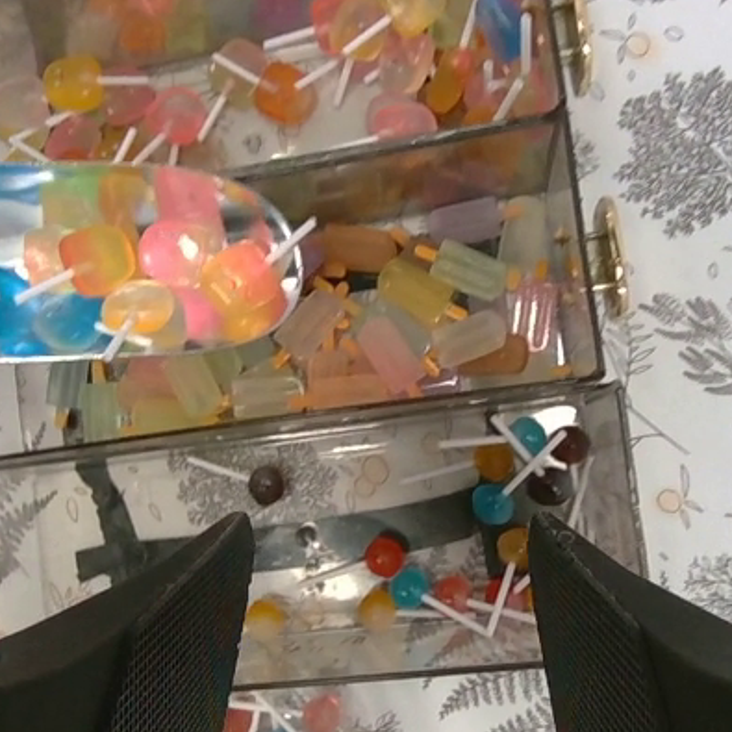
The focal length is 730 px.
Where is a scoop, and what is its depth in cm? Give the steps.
Location: (10, 262)
Endpoints: (58, 164), (58, 360)
Size in the image = 360 - 164 = 196 px
Physical size ≈ 5.5 cm
Distance = focal length * physical size / size in the image = 730 * 5.5 / 196 = 20.5 cm
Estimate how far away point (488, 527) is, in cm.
26.9
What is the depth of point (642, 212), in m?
0.268
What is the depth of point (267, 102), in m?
0.280
